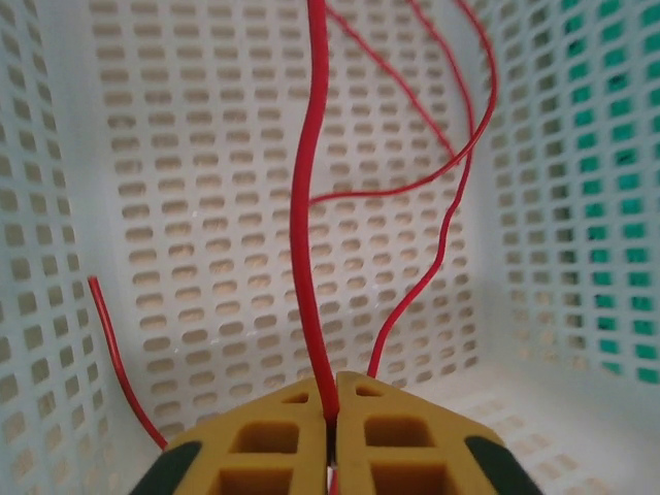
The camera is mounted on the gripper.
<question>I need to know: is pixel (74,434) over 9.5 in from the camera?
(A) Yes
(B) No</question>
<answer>B</answer>
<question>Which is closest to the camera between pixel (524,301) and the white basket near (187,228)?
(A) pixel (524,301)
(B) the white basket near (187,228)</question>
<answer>B</answer>
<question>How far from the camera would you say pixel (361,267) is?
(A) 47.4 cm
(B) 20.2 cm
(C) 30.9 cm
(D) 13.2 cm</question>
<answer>B</answer>
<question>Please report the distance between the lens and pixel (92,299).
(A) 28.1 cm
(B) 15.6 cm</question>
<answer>B</answer>
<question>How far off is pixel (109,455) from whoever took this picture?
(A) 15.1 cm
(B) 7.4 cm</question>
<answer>A</answer>
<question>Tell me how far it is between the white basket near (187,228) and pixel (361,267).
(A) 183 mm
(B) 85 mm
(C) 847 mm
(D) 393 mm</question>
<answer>B</answer>
